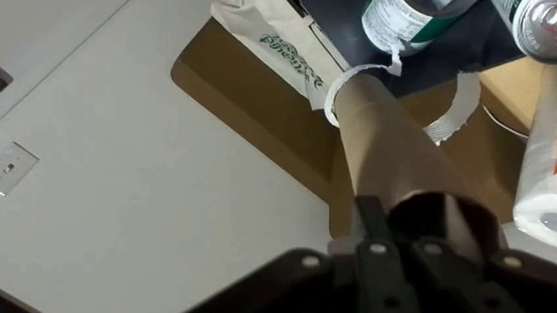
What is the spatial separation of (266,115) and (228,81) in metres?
0.145

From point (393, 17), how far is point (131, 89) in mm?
1029

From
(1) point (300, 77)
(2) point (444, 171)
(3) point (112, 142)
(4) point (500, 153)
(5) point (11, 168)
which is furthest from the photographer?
(1) point (300, 77)

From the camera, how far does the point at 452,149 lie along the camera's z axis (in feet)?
3.306

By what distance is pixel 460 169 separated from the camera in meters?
0.988

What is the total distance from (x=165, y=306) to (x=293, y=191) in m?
0.501

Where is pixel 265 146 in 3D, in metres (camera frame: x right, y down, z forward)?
(-0.040, -0.029, 1.423)

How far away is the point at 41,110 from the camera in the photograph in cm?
119.9

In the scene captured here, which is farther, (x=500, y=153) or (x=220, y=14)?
(x=220, y=14)

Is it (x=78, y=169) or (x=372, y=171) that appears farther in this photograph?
(x=78, y=169)

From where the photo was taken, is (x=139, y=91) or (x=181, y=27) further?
(x=181, y=27)

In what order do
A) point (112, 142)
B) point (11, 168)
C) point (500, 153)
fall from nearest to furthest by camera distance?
point (500, 153), point (11, 168), point (112, 142)

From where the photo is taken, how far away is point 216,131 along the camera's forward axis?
139.6 cm

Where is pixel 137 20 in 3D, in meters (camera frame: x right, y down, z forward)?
(-0.401, -0.388, 1.405)

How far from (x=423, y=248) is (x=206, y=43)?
4.310 feet

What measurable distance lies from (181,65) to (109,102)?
0.694 ft

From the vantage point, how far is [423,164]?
17.7 centimetres

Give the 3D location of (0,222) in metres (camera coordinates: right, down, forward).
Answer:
(-0.611, 0.147, 1.072)

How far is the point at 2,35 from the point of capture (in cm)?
133.6

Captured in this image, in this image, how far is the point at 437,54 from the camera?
17.56 inches

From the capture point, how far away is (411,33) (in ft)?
1.408

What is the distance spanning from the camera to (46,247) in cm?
109.0

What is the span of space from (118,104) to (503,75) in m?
0.931
